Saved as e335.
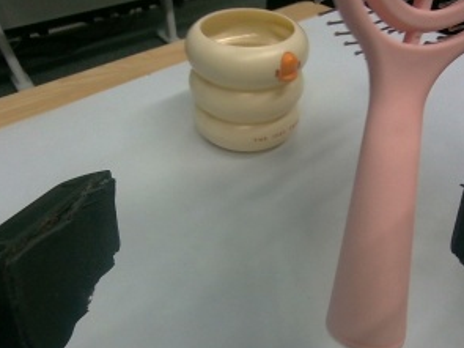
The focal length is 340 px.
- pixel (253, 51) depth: 251 mm.
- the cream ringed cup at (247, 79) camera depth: 259 mm.
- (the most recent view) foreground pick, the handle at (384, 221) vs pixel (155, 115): The handle at (384, 221).
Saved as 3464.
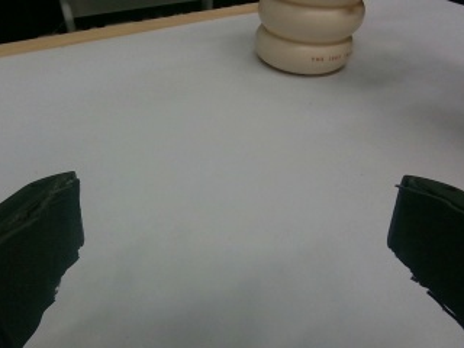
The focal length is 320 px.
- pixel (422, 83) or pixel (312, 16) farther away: Pixel (422, 83).
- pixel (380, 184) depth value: 220 mm.
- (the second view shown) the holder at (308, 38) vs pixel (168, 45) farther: Pixel (168, 45).
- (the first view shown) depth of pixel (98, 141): 334 mm.
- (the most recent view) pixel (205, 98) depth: 286 mm.
